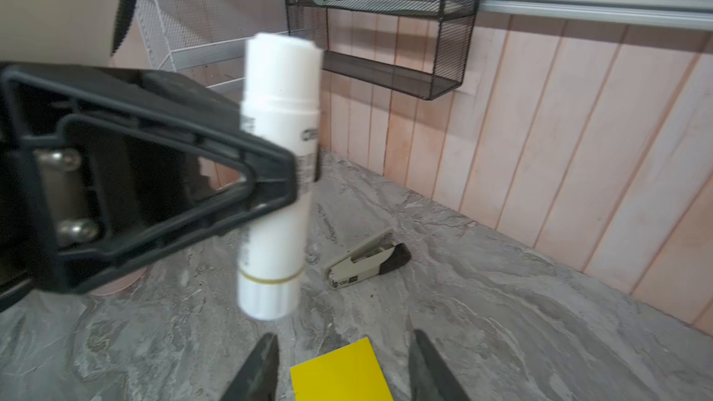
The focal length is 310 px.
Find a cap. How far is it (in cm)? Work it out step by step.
Pixel: (267, 300)
Opposite edges: (237, 295), (298, 298)
Size in the image = sqrt((298 - 237)^2 + (298 - 295)^2) = 61 px
True size: about 2.2 cm
Distance from the camera = focal length * true size / size in the image = 310 * 2.2 / 61 = 11.2 cm
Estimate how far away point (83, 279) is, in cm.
9.9
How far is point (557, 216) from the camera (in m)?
0.53
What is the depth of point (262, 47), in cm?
9.1
